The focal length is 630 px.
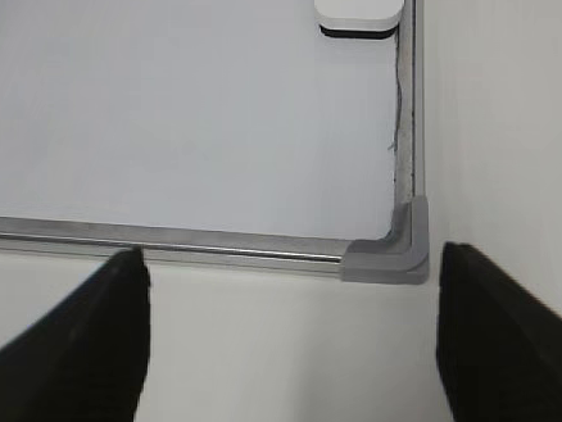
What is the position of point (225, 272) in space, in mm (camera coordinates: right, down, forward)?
(-32, 35, 363)

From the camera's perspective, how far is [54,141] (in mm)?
414

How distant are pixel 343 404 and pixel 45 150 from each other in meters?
0.245

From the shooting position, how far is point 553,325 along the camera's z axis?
90 millimetres

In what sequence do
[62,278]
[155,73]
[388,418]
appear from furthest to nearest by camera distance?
[155,73] > [62,278] > [388,418]

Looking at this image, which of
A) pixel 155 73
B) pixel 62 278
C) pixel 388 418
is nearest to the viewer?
pixel 388 418

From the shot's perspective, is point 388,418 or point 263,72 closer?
point 388,418

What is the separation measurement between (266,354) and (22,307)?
0.142m

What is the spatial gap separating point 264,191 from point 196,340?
0.309 ft

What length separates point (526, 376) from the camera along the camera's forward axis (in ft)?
0.264

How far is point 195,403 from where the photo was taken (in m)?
0.330

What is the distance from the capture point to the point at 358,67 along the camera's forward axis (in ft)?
1.370

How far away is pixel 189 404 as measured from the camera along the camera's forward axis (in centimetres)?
33.0

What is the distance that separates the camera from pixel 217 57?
43.6 cm

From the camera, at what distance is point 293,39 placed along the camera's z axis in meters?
0.437

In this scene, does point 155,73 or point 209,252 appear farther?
point 155,73

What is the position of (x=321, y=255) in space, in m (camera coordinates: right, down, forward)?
(0.022, 0.025, 0.349)

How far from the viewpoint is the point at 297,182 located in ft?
1.248

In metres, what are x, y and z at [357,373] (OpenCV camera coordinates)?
(0.039, 0.082, 0.329)

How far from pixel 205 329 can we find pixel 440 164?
169 millimetres

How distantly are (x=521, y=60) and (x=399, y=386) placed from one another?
0.231 m

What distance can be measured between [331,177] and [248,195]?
52 mm

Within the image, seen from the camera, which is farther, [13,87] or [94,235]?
[13,87]
